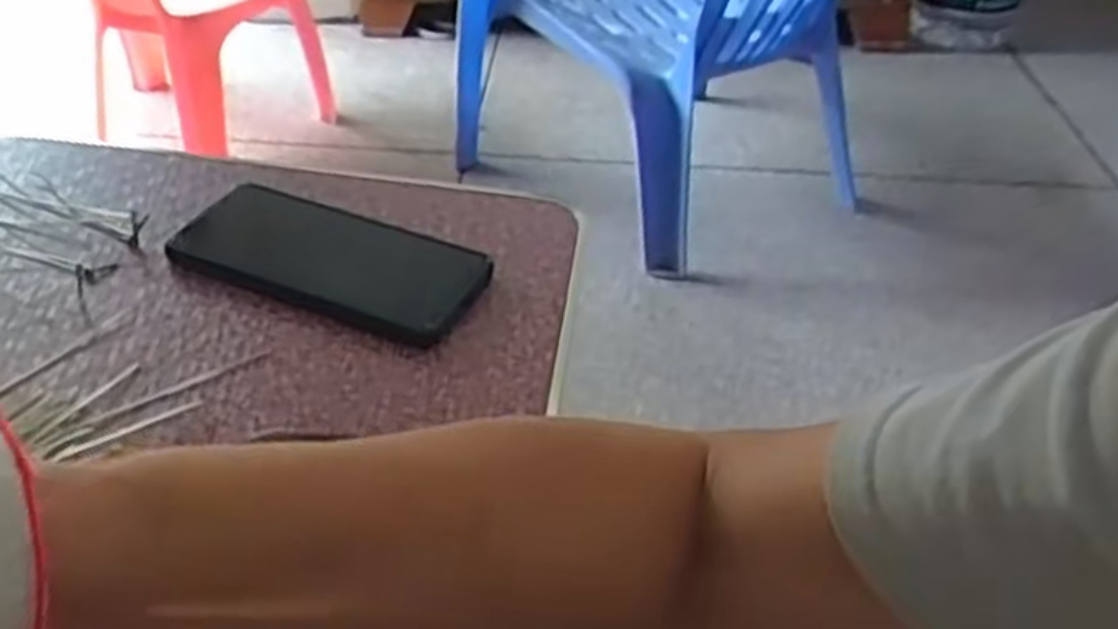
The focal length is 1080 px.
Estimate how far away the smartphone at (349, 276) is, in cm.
57.6
